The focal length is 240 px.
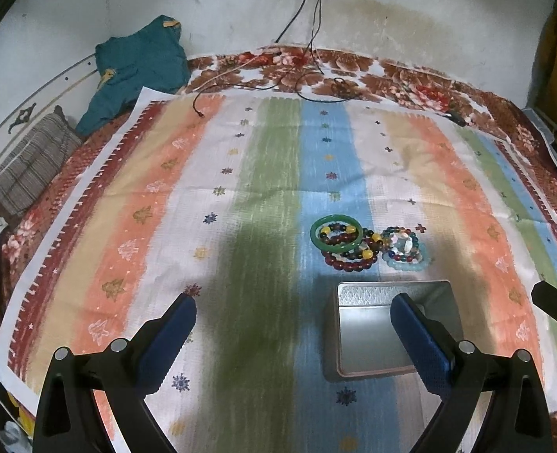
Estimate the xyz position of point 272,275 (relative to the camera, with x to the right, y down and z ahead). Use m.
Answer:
(-0.008, 0.061, 0.298)

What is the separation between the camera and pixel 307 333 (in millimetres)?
252

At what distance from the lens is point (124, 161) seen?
0.465 m

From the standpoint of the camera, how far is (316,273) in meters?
0.303

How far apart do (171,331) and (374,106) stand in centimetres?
74.5

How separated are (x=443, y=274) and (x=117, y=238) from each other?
515 mm

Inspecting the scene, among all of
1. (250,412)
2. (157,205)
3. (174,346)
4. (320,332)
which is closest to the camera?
(174,346)

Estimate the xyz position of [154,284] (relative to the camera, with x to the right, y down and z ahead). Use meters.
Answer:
(-0.168, 0.077, 0.286)

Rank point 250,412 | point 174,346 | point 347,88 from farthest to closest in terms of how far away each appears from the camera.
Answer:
point 347,88 → point 250,412 → point 174,346

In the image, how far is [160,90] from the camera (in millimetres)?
640

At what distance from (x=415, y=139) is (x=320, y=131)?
9.83 inches

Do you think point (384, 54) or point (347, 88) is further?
point (384, 54)

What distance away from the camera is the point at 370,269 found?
306 millimetres

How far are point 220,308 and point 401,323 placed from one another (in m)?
0.223

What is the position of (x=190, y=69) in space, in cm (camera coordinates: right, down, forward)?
(-35.3, -61.2, 74.8)

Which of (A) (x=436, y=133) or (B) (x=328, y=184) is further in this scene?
(A) (x=436, y=133)

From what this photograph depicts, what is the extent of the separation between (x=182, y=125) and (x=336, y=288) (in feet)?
1.763

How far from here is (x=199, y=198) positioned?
38.0 cm

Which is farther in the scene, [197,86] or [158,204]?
[197,86]

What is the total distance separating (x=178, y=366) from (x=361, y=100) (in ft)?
2.560

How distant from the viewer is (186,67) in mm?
714

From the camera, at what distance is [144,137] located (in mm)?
521

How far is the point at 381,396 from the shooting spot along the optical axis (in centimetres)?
19.7
